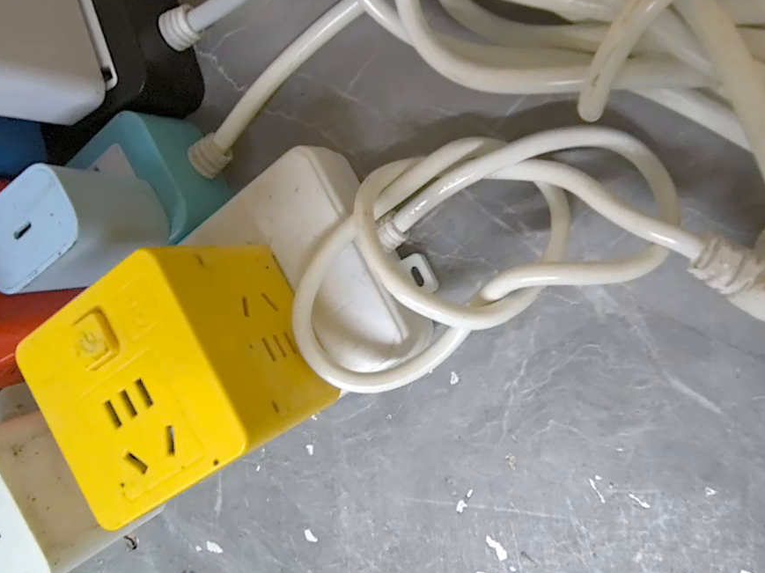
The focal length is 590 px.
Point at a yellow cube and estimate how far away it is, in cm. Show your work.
Location: (170, 375)
Opposite edges: (115, 269), (229, 462)
Apparent size = √((229 - 115)² + (462 - 269)²) = 224 px
Actual size ≈ 5.8 cm
Distance from the camera = focal length × actual size / apparent size = 590 × 5.8 / 224 = 15.3 cm
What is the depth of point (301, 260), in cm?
20.8
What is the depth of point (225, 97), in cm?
24.3
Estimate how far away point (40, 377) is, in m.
0.172
